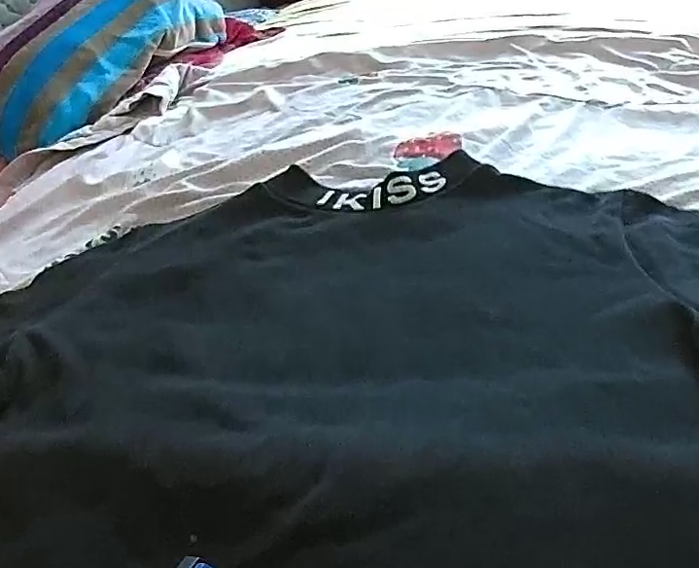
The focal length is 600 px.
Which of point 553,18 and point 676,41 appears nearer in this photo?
point 676,41

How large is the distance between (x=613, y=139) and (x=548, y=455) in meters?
0.36

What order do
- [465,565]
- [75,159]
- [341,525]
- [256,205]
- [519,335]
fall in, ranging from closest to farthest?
[465,565] → [341,525] → [519,335] → [256,205] → [75,159]

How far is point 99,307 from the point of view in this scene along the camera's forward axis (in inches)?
14.85

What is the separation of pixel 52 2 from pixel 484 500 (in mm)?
1142

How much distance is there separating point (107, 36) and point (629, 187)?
867 millimetres

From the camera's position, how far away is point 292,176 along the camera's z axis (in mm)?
455

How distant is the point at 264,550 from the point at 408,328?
0.469 feet

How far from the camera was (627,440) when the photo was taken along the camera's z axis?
19.9cm

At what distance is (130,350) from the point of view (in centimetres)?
33.1

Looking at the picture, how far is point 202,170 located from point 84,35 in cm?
54.3

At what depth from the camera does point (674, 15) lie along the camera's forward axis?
97.4 cm

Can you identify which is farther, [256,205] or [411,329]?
[256,205]

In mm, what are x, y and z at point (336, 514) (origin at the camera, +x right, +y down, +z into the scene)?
(-6, 78, 194)

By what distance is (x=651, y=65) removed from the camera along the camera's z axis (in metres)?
0.61

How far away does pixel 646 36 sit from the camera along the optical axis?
2.222 ft

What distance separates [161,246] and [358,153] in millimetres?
192

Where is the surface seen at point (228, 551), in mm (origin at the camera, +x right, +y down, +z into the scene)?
(-46, 92, 194)

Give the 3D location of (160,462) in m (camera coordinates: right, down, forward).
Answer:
(-0.080, 0.070, 0.232)

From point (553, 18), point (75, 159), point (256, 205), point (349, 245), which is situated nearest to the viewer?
point (349, 245)

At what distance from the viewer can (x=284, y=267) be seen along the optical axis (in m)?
0.38

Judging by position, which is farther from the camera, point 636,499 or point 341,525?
point 341,525

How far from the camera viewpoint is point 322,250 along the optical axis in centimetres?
38.6
